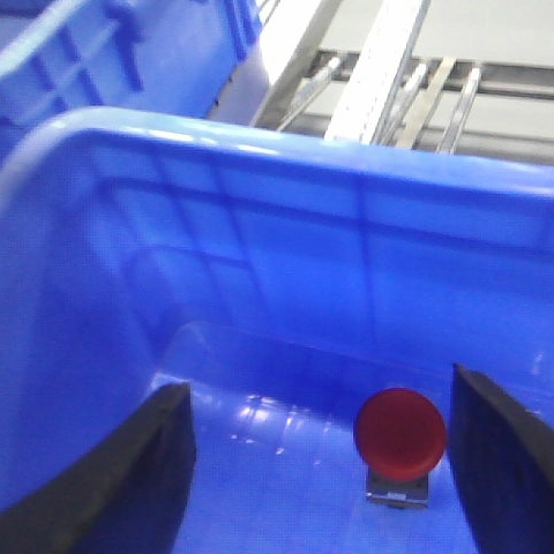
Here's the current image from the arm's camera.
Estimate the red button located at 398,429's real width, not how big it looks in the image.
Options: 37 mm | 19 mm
37 mm
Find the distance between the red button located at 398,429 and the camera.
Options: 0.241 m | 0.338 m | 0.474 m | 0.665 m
0.241 m
